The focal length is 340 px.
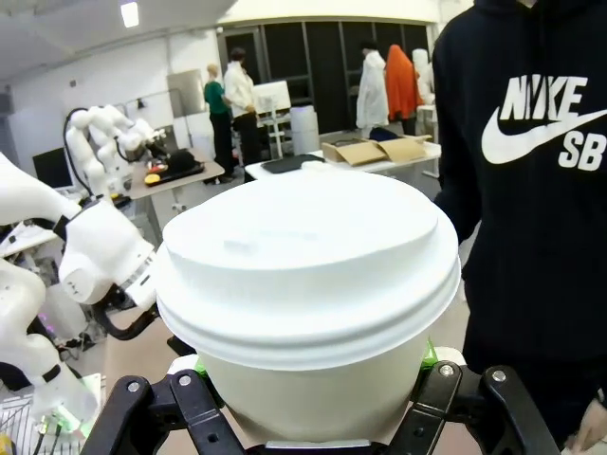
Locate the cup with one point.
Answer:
(308, 276)

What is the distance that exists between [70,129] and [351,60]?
6.232 metres

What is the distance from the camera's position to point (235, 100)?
387.0 cm

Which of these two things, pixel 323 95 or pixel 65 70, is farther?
pixel 323 95

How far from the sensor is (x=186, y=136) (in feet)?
19.098

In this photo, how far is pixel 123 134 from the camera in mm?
1966

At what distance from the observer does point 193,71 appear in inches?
216.08

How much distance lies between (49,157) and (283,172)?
2.101 metres

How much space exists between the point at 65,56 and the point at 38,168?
3.291 metres

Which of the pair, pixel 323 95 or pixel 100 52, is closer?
pixel 100 52

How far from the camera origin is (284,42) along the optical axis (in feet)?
19.336

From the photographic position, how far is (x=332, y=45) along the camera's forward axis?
625.7cm

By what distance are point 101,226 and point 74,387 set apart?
1.720ft

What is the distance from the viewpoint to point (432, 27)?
655.9cm

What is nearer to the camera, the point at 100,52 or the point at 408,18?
the point at 100,52

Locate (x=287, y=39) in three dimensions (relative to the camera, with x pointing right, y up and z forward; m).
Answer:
(-0.303, 3.737, 5.887)

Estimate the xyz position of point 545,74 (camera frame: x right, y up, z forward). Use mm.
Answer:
(240, 159, 256)

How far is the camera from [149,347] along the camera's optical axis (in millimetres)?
741
